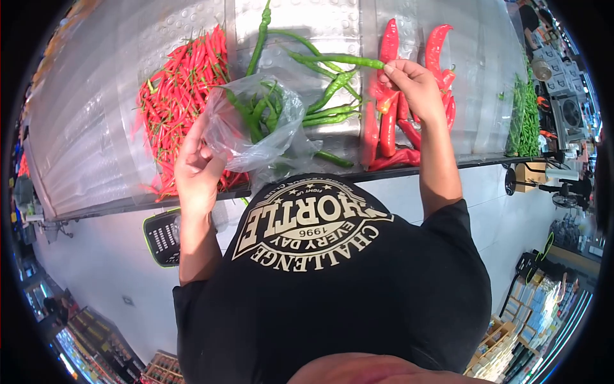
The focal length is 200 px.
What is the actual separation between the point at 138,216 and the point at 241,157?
1.78 m

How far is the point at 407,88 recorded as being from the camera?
260 millimetres

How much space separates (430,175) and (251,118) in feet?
1.25

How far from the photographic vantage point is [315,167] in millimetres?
533

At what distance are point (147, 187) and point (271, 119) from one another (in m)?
0.50

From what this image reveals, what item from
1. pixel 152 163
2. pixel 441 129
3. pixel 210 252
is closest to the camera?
pixel 441 129

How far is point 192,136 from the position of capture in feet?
0.80

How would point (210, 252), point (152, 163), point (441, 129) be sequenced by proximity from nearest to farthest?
1. point (441, 129)
2. point (210, 252)
3. point (152, 163)

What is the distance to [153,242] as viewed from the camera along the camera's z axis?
1028mm

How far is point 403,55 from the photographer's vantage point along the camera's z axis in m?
0.39

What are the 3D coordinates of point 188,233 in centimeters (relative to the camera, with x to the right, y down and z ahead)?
(-19.7, 7.2, 27.3)

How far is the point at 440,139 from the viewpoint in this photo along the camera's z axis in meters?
0.28

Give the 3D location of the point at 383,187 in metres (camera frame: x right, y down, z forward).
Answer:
(0.628, -0.018, 1.595)

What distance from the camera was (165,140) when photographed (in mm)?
411

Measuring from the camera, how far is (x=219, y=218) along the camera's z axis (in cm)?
138.5

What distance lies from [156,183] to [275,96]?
48.5 cm

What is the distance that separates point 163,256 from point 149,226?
0.23 m

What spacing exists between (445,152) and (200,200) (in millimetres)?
407

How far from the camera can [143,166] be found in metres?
0.45

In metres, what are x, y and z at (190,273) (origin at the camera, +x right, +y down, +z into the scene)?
(-0.226, 0.159, 0.301)

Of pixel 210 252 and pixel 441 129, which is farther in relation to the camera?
pixel 210 252

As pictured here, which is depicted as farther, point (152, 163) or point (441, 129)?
point (152, 163)

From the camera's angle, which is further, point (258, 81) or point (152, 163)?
point (152, 163)
